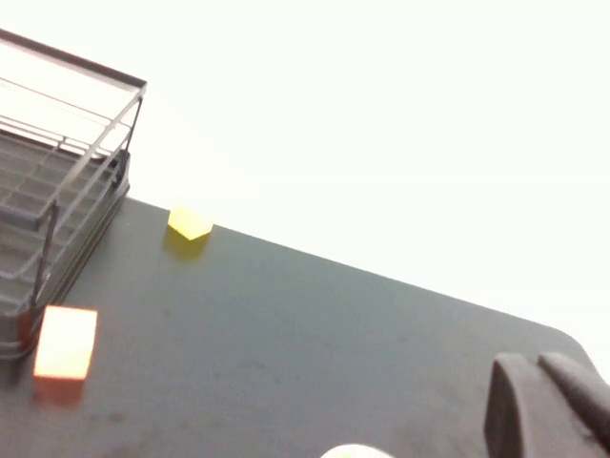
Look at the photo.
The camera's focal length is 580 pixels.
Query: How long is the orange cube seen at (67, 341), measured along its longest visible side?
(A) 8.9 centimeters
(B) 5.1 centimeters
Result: B
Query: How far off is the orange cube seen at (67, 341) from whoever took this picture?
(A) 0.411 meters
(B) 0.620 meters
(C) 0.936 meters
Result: A
